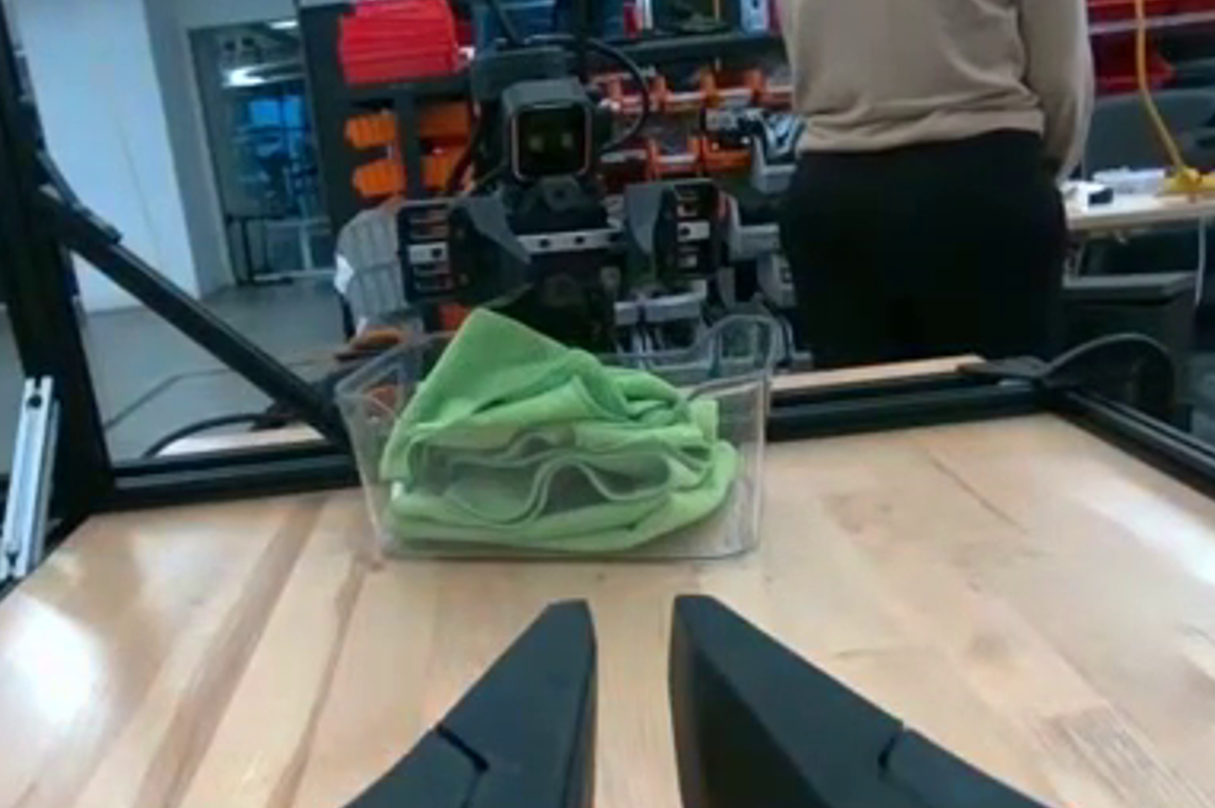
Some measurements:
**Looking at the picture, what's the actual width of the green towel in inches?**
The green towel: about 4.6 in.

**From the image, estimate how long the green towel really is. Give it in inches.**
It's 7.0 in long.

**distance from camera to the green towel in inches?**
23.1 in or so.

